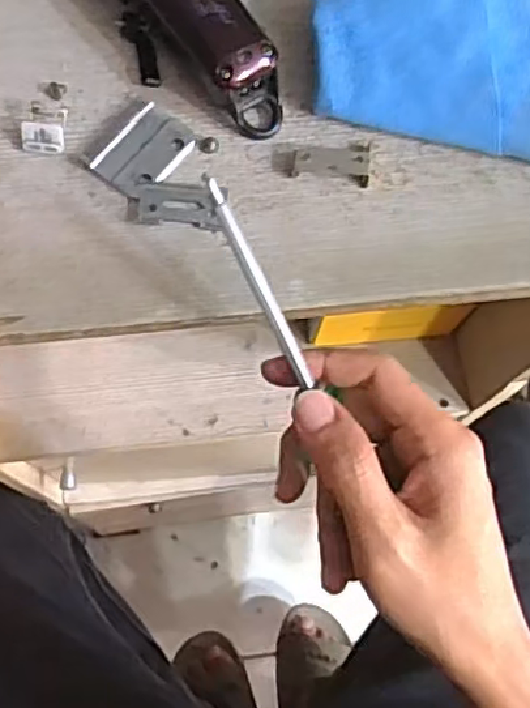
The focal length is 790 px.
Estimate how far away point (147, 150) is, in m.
0.38
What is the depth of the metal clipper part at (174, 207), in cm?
36.8
